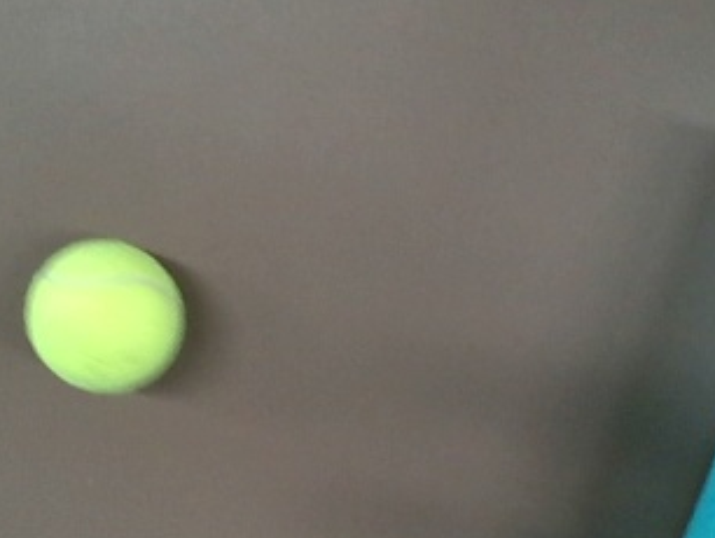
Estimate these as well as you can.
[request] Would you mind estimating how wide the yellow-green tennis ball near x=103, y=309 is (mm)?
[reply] 70 mm
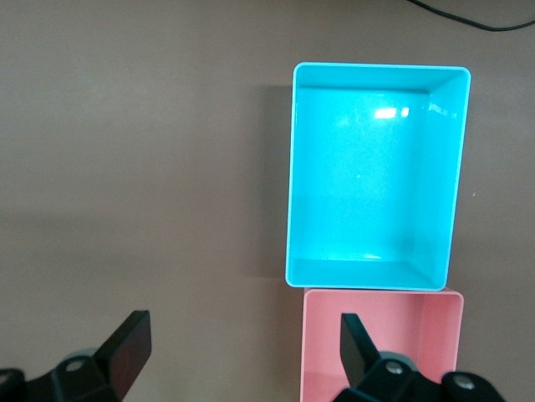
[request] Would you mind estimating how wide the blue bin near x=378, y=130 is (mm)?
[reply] 256 mm
